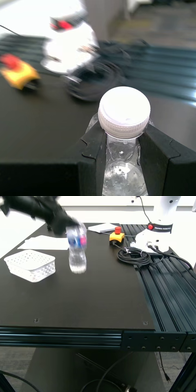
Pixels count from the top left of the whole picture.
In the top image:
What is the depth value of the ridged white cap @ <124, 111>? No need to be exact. 8 cm
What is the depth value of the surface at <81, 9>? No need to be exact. 50 cm
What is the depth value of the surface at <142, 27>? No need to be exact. 268 cm
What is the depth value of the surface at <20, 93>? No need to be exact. 51 cm
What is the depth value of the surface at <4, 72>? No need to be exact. 51 cm
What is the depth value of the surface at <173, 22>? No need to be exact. 259 cm
